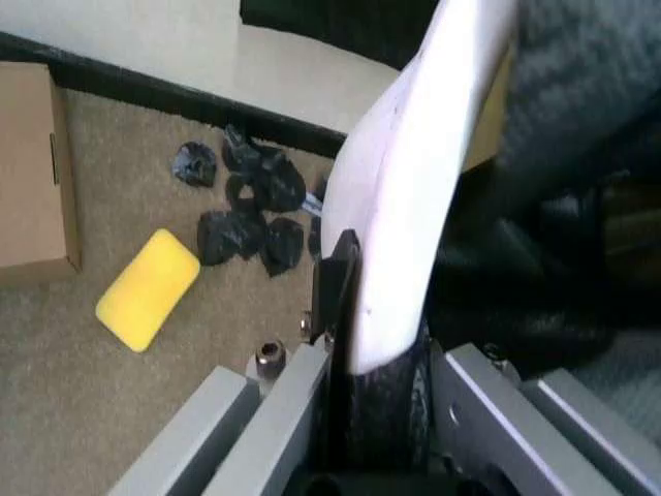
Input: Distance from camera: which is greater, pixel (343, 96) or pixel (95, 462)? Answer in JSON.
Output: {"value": "pixel (343, 96)"}
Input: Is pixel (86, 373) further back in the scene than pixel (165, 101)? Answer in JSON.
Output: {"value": false}
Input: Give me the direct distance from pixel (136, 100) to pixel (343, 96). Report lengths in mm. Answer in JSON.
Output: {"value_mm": 297}
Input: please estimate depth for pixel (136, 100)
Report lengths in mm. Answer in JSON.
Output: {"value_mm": 476}
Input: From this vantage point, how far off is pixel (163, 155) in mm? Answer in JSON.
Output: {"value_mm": 485}
